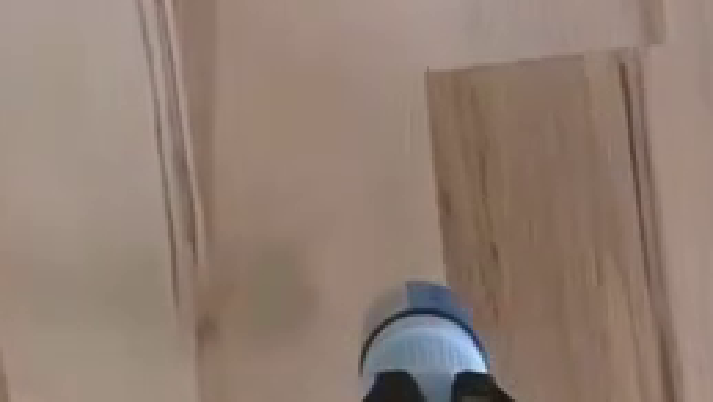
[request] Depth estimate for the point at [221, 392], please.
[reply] 17 centimetres
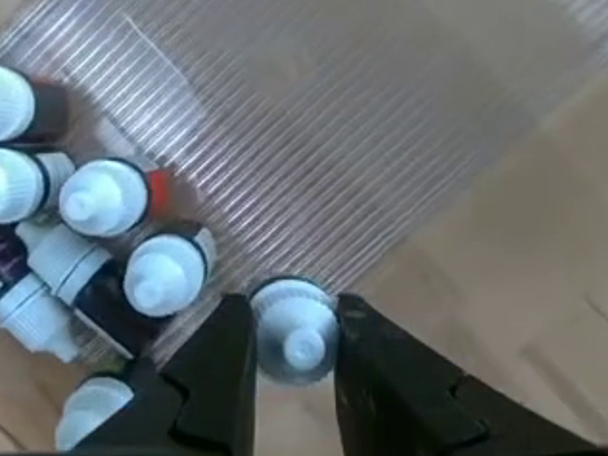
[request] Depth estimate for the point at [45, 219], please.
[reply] 15 centimetres
